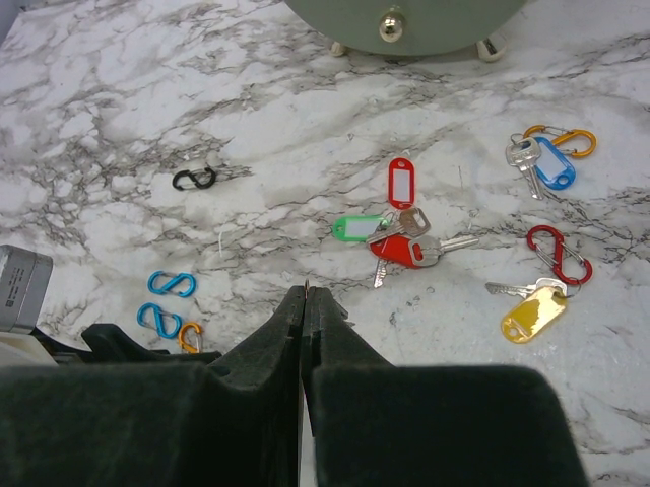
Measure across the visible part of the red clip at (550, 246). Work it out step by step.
Actual size ~ 5.0 cm
Opposite edges: (532, 228), (585, 281)
Size in pixels = sqrt((585 - 532)**2 + (281 - 228)**2) = 75 px
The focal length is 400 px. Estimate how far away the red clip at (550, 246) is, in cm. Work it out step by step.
Depth = focal length * actual size / size in pixels = 400 * 5.0 / 75 = 26.7 cm
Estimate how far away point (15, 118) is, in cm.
56.9
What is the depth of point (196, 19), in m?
0.52
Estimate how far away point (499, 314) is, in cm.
28.4
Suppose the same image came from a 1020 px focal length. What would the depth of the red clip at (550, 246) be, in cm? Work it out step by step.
Depth = focal length * actual size / size in pixels = 1020 * 5.0 / 75 = 68.0 cm
